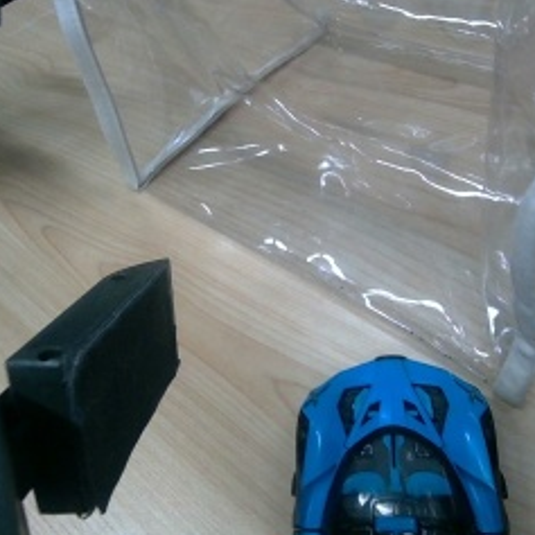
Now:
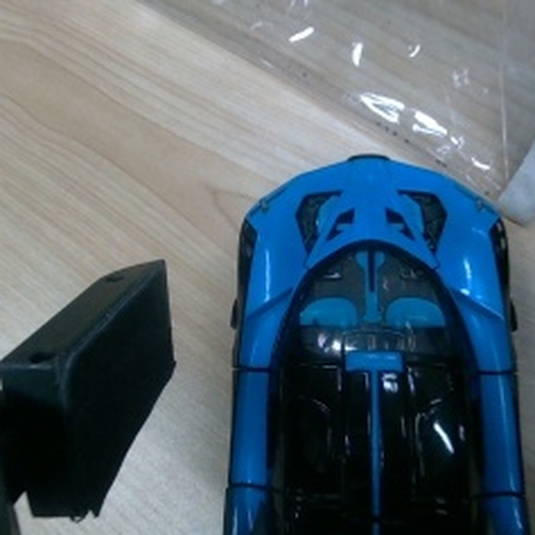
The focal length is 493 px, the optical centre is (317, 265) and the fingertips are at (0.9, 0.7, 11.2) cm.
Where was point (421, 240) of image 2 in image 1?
[430, 424]
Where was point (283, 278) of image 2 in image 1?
[329, 456]
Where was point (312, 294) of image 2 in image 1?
[351, 468]
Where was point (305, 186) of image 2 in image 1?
[344, 381]
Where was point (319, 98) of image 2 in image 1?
[352, 305]
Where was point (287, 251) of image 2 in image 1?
[332, 434]
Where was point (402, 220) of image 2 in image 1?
[416, 408]
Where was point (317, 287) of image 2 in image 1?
[354, 463]
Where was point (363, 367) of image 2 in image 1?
[389, 528]
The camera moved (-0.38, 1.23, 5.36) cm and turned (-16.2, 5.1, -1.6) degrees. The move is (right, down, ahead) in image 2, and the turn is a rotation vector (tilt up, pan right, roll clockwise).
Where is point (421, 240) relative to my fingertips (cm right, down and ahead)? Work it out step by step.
Same point in image 1: (430, 424)
Lens distortion: small
Without the rotation = (430, 424) rotated by (16.2, -5.1, 1.6) degrees = (378, 280)
Shift in x = 378 - 421 = -43 px
Pixels from centre = 378 - 317 = 61 px
Depth = (focal length * move right - pixels from centre * move ahead) / shift = (493 * (-0.38) - 61 * 5.36) / (-43) = (-187.34 - 326.96) / (-43) = -514.3 / (-43) = 12.0 cm
Right of the camera = (x - centre x) * depth / focal length = (421 - 317) * 12.0 / 493 = 2.5 cm
Down from the camera = (y - centre y) * depth / focal length = (240 - 265) * 12.0 / 493 = -0.6 cm
From the fingertips = (right, down, depth) - fingertips = (2.5, -0.6, 12.0) - (0.9, 0.7, 11.2) = (1.6, -1.3, 0.8) cm
Would the fingertips close on that exact spot? maybe
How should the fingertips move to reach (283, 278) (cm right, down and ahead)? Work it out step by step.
Same point in image 1: (329, 456)
Lens distortion: small
Without the rotation = (329, 456) rotated by (16.2, -5.1, 1.6) degrees = (282, 308)
Shift in y = 308 - 278 = 30 px
Pixels from centre = 308 - 265 = 43 px
Depth = (focal length * move down - pixels from centre * move ahead) / shift = (493 * 1.23 - 43 * 5.36) / 30 = (606.39 - 230.48) / 30 = 375.91 / 30 = 12.5 cm
Right of the camera = (x - centre x) * depth / focal length = (283 - 317) * 12.5 / 493 = -0.9 cm
Down from the camera = (y - centre y) * depth / focal length = (278 - 265) * 12.5 / 493 = 0.3 cm
From the fingertips = (right, down, depth) - fingertips = (-0.9, 0.3, 12.5) - (0.9, 0.7, 11.2) = (-1.8, -0.4, 1.3) cm
Would the fingertips close on that exact spot? maybe
